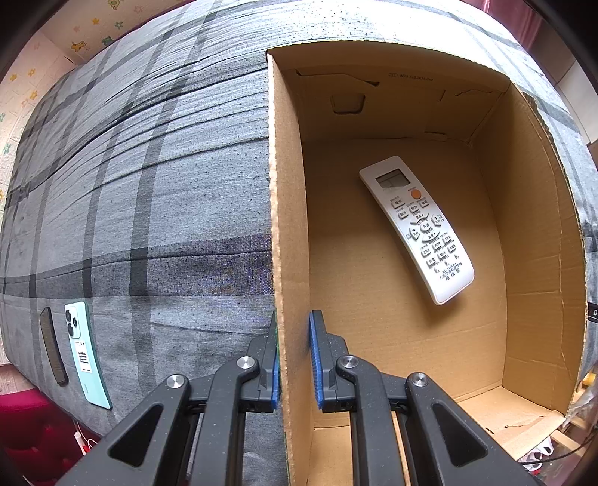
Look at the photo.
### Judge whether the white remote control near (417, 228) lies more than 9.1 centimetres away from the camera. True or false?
true

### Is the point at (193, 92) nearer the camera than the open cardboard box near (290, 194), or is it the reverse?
the open cardboard box near (290, 194)

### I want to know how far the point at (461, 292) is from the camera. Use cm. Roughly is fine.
about 17 centimetres

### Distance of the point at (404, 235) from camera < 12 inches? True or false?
true

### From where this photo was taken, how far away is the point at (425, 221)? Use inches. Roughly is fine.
about 7 inches

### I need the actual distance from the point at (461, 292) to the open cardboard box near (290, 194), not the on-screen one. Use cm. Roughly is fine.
about 18 centimetres

